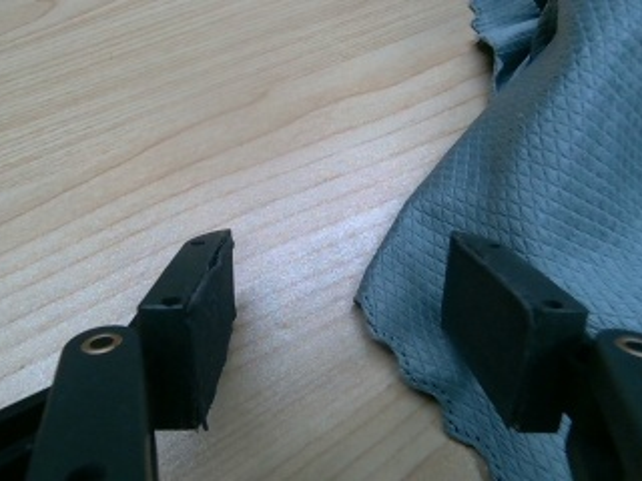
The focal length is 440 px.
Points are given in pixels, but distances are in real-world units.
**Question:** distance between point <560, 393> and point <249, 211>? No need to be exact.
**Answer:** roughly 3in

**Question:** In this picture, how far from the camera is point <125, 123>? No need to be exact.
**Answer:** roughly 5in

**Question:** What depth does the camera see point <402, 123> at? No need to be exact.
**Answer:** roughly 6in

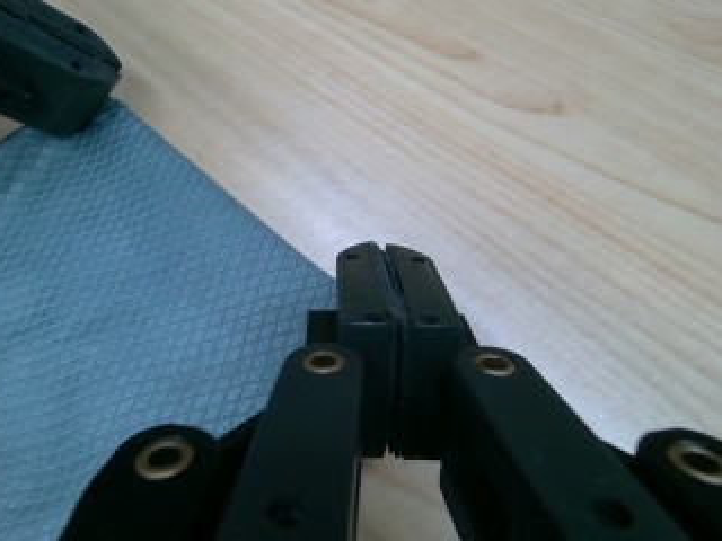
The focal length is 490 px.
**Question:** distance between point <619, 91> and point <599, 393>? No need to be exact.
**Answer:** roughly 4in

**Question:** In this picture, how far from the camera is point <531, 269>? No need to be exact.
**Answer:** roughly 5in

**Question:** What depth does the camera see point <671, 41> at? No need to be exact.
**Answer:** roughly 7in

